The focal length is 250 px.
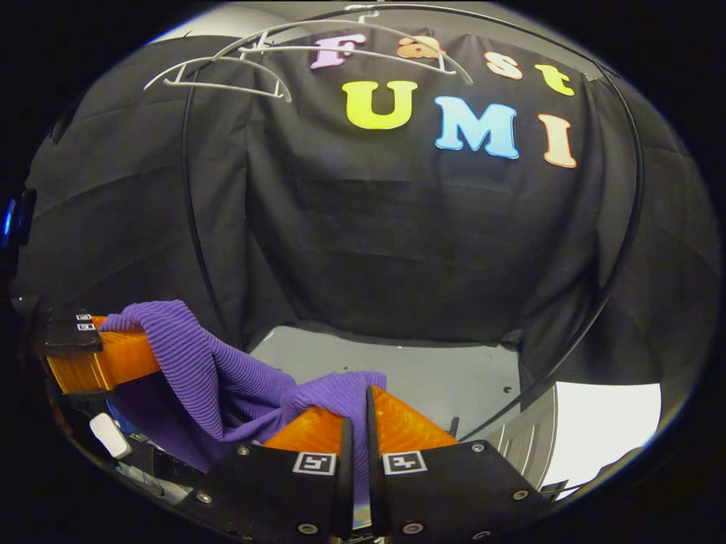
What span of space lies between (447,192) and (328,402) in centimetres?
89.8

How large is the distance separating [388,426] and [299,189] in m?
1.013

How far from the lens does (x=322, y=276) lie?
1.125 metres

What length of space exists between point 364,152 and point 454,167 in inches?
13.75

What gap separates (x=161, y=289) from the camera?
2.238 feet

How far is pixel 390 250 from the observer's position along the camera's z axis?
98.6cm

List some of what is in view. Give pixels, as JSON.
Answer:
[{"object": "garment", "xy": [206, 370]}]

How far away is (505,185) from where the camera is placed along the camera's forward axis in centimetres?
76.1

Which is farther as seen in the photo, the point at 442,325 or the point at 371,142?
the point at 442,325

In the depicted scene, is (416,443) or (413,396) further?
(413,396)

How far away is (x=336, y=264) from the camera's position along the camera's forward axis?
1.075 meters

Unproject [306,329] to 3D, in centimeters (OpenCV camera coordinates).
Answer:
(-31.4, 36.1, 130.1)

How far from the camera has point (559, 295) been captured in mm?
850

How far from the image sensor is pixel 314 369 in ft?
3.470

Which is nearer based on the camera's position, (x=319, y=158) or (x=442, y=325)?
(x=319, y=158)

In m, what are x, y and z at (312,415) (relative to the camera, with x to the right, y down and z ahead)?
(-0.025, 0.082, 0.101)

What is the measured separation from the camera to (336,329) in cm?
128.4

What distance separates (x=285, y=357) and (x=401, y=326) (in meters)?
0.620
